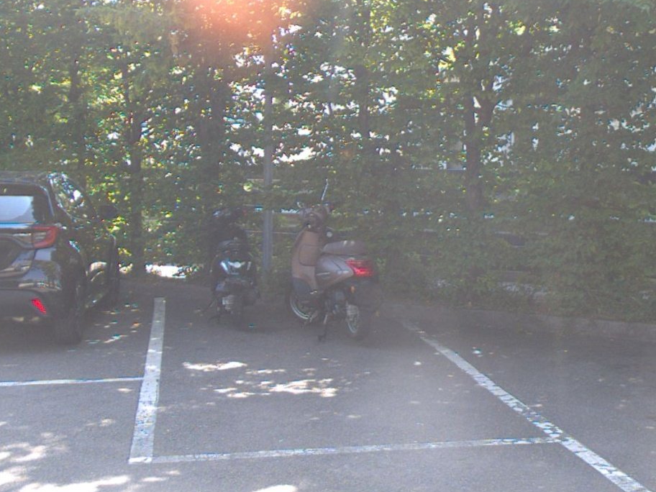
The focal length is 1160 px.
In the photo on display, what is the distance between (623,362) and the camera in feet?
29.8

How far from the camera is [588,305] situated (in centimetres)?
1080

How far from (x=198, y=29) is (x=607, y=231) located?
438 cm

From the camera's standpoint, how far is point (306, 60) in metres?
13.3

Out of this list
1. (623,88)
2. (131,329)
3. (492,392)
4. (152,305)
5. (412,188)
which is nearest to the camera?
(492,392)

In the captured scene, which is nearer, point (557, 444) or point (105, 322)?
point (557, 444)

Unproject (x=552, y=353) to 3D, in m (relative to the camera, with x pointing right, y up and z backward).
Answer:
(1.86, -0.85, -9.59)

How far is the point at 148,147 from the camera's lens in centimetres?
1411

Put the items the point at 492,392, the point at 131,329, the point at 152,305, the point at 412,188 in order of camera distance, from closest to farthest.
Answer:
1. the point at 492,392
2. the point at 131,329
3. the point at 412,188
4. the point at 152,305

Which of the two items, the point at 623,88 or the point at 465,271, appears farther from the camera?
the point at 465,271

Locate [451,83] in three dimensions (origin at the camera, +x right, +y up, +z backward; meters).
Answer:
(1.25, 1.58, -11.72)

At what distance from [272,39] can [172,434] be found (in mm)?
5786

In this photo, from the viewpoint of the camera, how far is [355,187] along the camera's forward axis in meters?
12.0

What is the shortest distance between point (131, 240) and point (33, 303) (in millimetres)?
4662

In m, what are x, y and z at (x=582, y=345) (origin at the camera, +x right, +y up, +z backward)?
(2.21, -0.83, -9.98)

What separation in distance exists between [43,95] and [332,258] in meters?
5.91

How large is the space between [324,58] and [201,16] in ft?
4.29

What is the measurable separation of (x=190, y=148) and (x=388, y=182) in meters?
3.26

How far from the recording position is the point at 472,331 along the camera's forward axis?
10.8 metres

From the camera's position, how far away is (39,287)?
1009cm

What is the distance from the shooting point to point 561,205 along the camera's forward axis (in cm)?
1085

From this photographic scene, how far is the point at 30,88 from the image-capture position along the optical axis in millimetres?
14911

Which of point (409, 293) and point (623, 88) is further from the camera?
point (409, 293)
